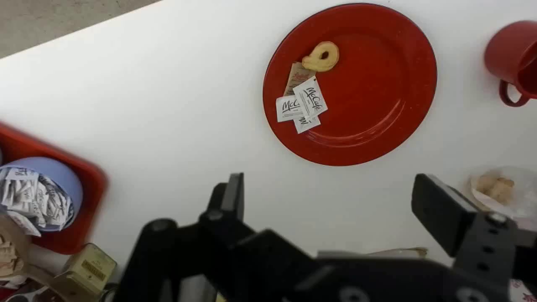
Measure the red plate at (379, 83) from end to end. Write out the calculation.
True size ≈ 25.9 cm
Edges: (287, 147), (412, 21)
Size in pixels = √((412 − 287)² + (147 − 21)²) = 177 px
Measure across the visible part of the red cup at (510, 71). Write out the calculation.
True size ≈ 11.4 cm
Edges: (510, 24), (510, 106)
Size in pixels = 106 − 24 = 82 px
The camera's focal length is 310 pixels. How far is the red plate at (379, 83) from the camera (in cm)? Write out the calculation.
Distance from the camera = focal length × true size ÷ size in pixels = 310 × 25.9 ÷ 177 = 45.4 cm
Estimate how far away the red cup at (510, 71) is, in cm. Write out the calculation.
Distance from the camera = focal length × true size ÷ size in pixels = 310 × 11.4 ÷ 82 = 43.1 cm
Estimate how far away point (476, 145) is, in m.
0.530
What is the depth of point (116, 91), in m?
0.508
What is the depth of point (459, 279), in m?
0.078
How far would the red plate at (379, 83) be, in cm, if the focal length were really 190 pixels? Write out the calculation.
Distance from the camera = focal length × true size ÷ size in pixels = 190 × 25.9 ÷ 177 = 27.8 cm
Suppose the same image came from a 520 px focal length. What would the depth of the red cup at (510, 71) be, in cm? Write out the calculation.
Distance from the camera = focal length × true size ÷ size in pixels = 520 × 11.4 ÷ 82 = 72.3 cm
